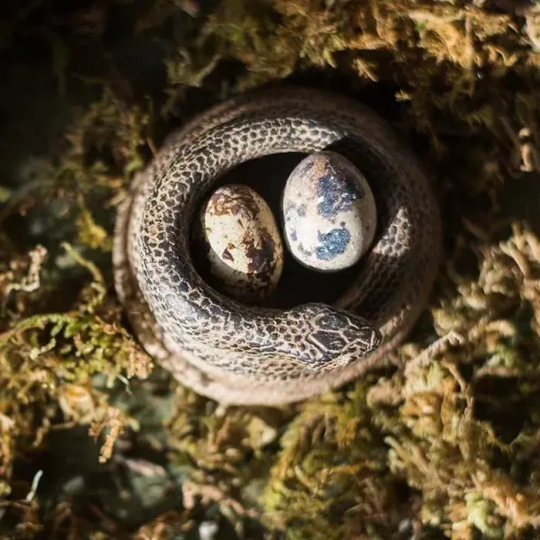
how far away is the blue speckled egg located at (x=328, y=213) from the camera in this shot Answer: 10.0 inches
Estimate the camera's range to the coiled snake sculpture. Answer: 10.2 inches
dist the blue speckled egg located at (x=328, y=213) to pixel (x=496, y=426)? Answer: 3.3 inches
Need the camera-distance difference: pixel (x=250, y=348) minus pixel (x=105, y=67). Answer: -1.7 inches
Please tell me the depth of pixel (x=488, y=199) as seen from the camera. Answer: 11.7 inches
